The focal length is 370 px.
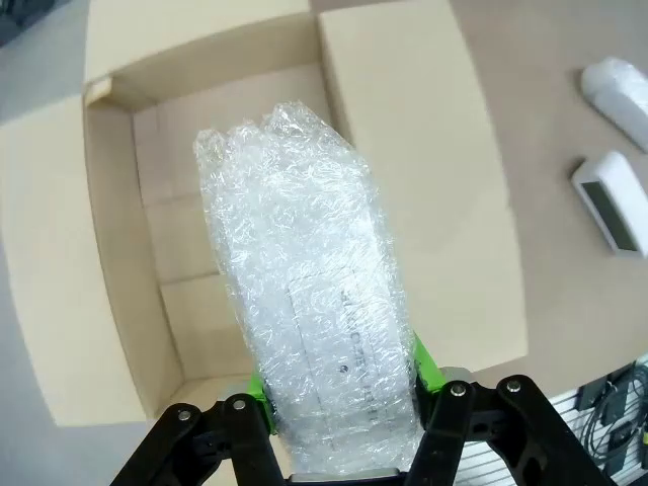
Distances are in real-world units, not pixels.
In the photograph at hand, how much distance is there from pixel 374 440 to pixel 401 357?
3.5cm

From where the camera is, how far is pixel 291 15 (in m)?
0.28

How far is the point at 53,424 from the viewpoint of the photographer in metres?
0.47

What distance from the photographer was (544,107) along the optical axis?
377 millimetres

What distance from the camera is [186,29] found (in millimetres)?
285

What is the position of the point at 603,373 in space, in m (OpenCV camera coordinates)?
(0.414, 0.186, 0.401)

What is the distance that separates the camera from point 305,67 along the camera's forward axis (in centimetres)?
38.2

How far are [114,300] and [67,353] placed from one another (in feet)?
0.28

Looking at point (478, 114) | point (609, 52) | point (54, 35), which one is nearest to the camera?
point (478, 114)

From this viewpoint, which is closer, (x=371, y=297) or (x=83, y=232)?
(x=371, y=297)

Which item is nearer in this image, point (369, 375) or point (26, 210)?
point (369, 375)

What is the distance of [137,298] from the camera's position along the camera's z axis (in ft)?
1.17

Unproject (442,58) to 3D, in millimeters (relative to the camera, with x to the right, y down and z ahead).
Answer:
(104, -163, 276)

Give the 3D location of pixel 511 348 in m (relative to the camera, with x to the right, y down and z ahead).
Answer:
(0.171, 0.093, 0.293)

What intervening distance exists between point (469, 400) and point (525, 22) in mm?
493

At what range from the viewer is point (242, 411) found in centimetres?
9.9

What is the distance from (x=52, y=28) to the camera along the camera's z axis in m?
0.42

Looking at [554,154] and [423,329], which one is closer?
[423,329]

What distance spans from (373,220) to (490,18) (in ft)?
1.43

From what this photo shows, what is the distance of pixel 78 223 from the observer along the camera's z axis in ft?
0.99

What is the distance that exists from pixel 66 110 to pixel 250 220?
0.33 metres

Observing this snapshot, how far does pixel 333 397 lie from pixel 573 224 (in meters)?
0.42

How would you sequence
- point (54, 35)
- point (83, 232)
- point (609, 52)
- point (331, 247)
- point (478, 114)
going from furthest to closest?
point (54, 35) > point (609, 52) > point (83, 232) > point (478, 114) > point (331, 247)
